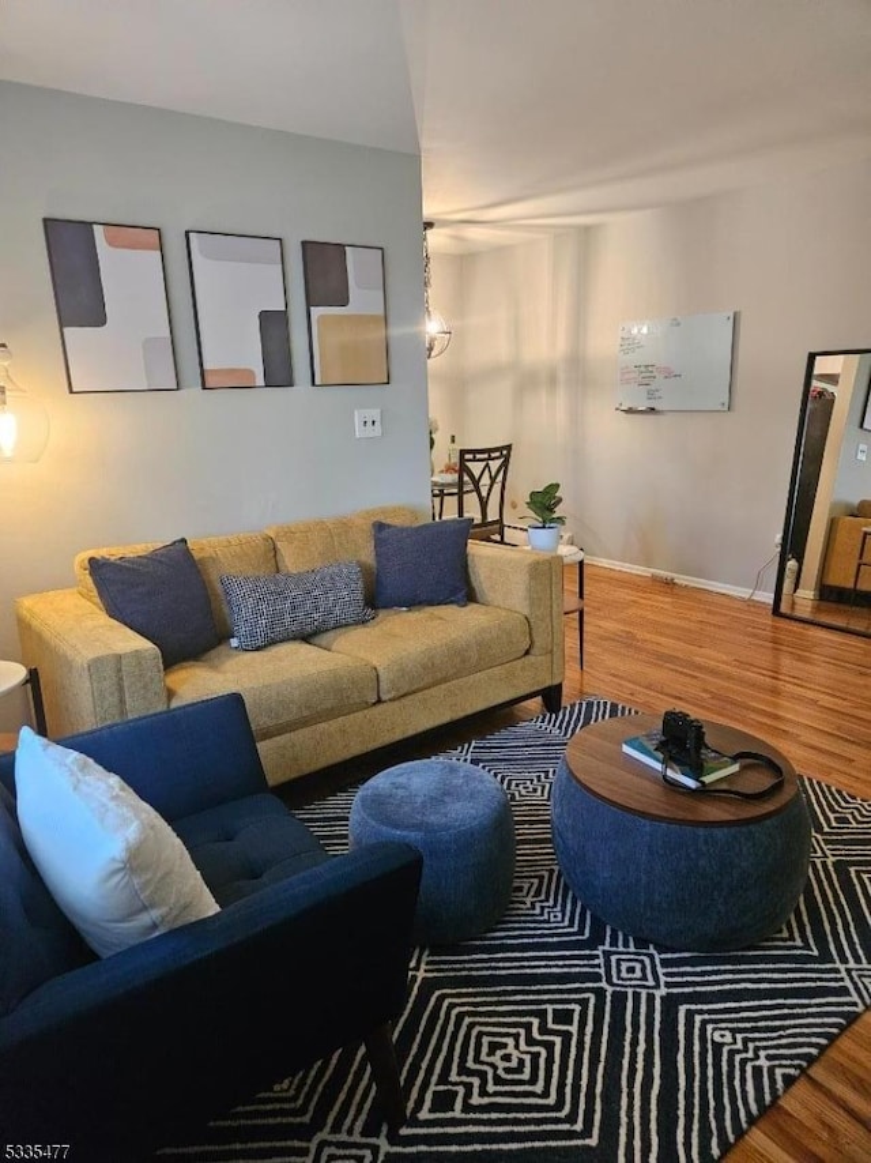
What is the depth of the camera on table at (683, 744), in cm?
186.2
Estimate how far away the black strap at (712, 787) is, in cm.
178.3
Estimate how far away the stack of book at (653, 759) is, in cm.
185.3
